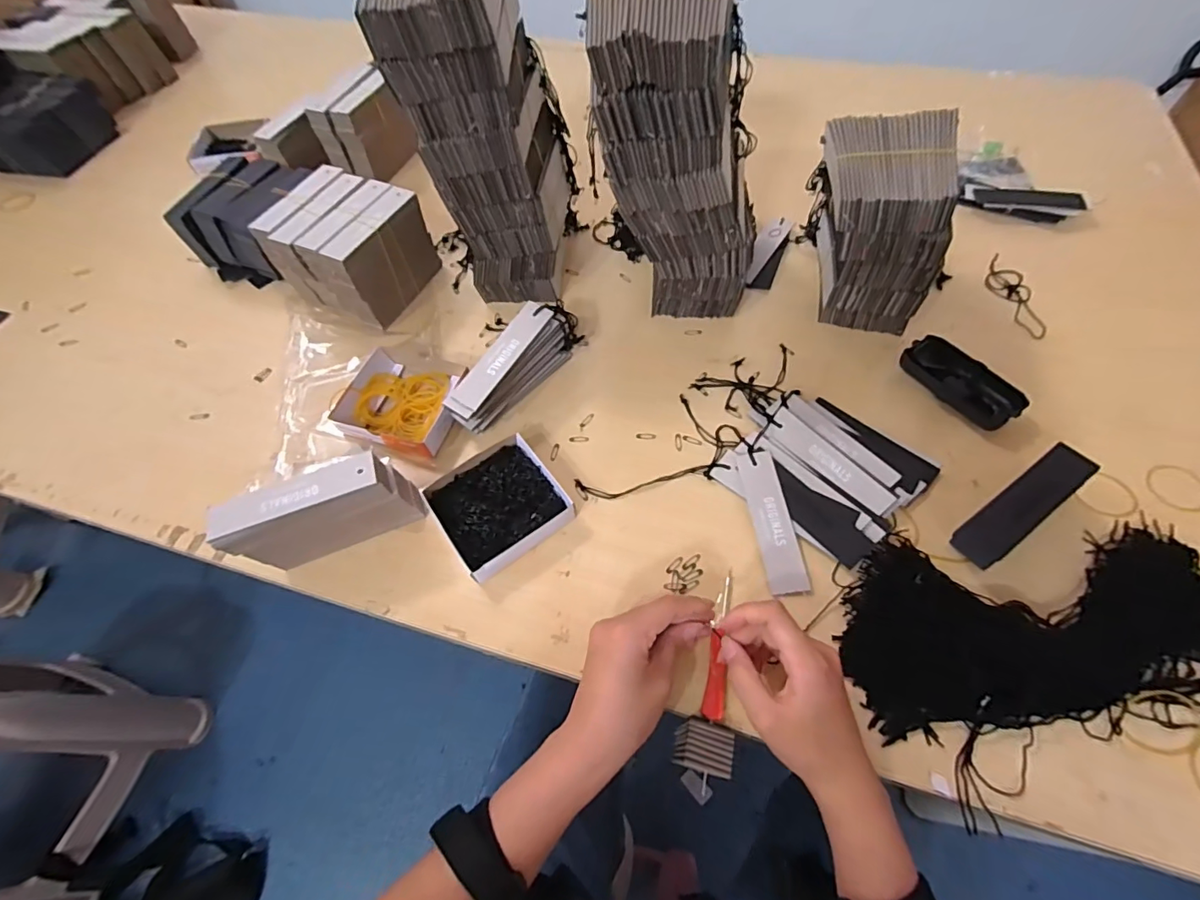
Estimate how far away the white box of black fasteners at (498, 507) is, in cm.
45.4
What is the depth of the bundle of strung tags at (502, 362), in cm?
51.7
